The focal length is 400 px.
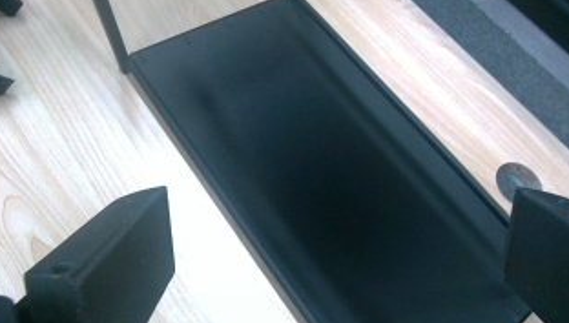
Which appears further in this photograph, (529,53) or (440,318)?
(529,53)

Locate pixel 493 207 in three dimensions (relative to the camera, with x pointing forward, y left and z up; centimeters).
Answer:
(34.0, -18.5, -4.0)

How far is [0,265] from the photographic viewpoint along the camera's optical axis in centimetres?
31.0

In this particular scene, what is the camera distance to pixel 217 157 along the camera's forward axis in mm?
340

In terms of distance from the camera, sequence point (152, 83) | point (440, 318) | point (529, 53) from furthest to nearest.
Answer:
point (529, 53), point (152, 83), point (440, 318)

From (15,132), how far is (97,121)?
6.8 cm

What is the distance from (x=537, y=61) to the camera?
143.3cm

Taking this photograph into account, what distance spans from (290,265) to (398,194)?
0.374 ft

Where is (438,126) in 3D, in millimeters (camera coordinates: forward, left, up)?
(380, -150, 34)

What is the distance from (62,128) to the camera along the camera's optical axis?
0.370 metres

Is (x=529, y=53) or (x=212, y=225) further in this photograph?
(x=529, y=53)

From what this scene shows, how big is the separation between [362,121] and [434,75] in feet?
0.348

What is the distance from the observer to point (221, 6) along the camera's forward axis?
457mm

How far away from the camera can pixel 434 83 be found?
1.334ft

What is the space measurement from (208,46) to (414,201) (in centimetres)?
24.6

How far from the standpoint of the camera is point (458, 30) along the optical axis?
1473mm

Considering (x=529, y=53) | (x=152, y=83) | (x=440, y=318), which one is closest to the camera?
(x=440, y=318)

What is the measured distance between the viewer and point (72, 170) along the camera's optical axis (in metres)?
0.351

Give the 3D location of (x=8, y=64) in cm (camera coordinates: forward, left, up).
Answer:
(39.6, 26.5, 9.3)

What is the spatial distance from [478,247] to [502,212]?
0.041 meters

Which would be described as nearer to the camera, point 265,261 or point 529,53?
point 265,261

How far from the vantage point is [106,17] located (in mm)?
331

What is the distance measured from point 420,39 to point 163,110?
284 millimetres
